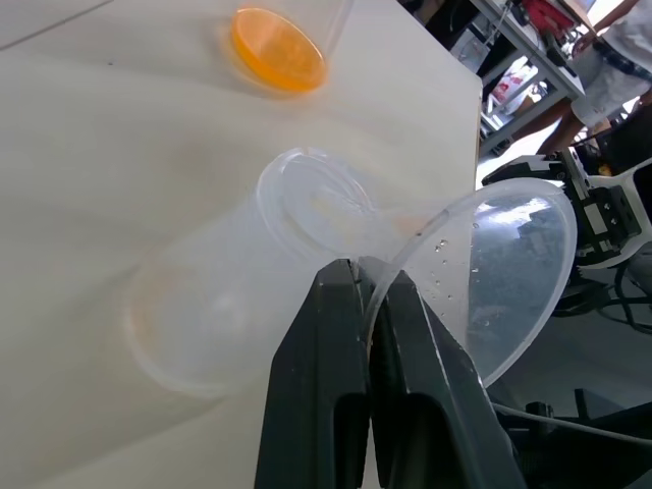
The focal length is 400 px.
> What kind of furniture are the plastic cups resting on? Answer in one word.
Table
> From this vantage point, how far off is the spot at pixel (496, 275)? A rough figure will do. Spell it out.
thirteen centimetres
> What's the camera depth reading for the point at (489, 323)? A rough figure will do. Spell it out.
thirteen centimetres
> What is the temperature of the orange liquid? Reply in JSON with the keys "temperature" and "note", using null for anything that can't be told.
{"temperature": null, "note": "The photo can't show how warm or cold the liquid is."}
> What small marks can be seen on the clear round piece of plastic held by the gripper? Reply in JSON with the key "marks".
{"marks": "droplets"}
